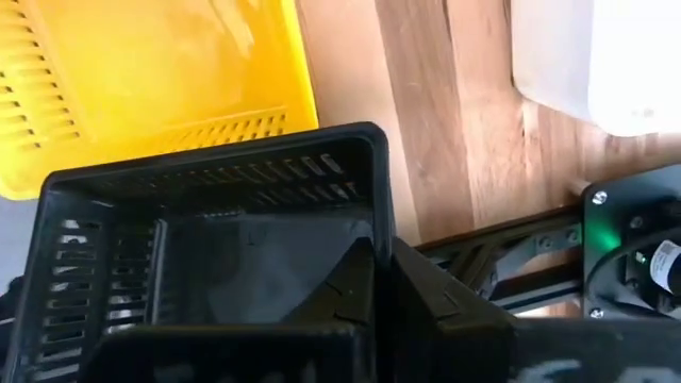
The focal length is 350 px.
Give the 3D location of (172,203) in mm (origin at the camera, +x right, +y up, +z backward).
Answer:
(-80, -5, -157)

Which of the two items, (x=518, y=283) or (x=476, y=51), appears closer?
(x=476, y=51)

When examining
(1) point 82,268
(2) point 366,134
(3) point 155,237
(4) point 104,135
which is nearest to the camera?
(2) point 366,134

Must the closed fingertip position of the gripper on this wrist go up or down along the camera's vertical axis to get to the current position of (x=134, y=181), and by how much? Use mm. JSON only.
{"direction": "up", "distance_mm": 23}

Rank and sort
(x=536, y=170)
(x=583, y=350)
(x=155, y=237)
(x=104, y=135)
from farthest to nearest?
(x=536, y=170)
(x=104, y=135)
(x=155, y=237)
(x=583, y=350)

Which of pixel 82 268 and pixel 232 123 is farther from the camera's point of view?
pixel 232 123

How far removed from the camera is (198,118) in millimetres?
217

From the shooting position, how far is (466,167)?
25.2cm

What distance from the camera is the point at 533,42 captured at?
0.199 meters

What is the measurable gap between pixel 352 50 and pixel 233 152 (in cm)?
13.8

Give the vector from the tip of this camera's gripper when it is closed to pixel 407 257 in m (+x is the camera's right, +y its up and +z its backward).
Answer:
(0.005, 0.002, 0.022)

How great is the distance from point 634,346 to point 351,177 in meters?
0.097

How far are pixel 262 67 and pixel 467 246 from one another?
0.189 m

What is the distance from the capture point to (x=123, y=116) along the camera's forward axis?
0.695 ft

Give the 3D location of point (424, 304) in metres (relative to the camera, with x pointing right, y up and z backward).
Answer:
(0.015, -0.021, -0.064)

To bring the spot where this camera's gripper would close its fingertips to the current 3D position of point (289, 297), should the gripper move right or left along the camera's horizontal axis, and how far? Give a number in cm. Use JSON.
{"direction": "left", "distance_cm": 3.5}

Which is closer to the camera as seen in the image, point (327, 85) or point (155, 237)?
point (155, 237)

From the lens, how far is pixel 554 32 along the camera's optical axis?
17.7cm

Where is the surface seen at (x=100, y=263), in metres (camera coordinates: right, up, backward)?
(-0.112, -0.032, -0.154)

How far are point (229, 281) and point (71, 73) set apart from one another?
0.522 feet

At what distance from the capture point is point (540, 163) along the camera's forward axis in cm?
25.5

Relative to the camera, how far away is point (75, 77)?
201 mm

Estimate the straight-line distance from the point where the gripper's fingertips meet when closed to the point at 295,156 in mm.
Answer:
41

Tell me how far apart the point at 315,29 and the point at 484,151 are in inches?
5.66

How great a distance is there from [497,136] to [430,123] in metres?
0.050

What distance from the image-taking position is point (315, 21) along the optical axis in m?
0.212

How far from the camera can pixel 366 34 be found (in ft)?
0.709
